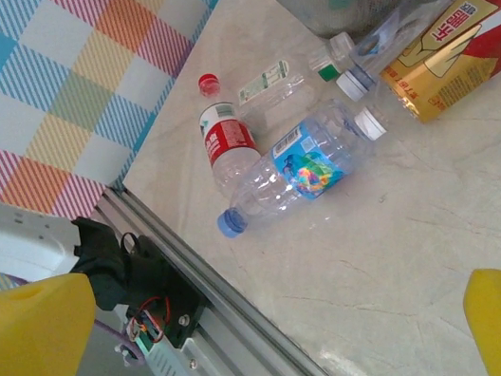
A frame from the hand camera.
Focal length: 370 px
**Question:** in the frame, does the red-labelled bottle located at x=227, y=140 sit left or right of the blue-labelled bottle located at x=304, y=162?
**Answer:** left

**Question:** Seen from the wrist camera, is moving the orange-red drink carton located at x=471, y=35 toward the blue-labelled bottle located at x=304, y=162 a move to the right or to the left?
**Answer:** left

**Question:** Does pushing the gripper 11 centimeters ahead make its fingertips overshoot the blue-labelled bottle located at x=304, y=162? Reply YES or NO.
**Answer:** NO

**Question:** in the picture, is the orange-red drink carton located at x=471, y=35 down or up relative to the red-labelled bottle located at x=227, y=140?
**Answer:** up

